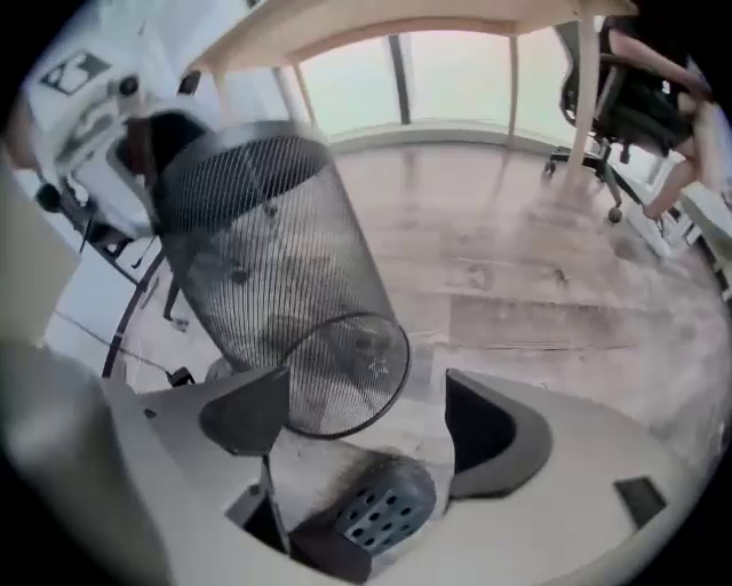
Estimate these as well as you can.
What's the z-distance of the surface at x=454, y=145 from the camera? 0.776 m.
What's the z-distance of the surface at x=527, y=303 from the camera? 0.279 m.
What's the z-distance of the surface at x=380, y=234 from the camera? 0.473 m.
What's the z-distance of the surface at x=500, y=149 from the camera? 0.692 m.
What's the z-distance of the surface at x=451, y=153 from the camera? 0.713 m.
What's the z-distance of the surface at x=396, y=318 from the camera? 0.334 m.
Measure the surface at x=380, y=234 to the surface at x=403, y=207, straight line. 0.138 m.
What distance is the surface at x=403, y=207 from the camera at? 0.519 m.
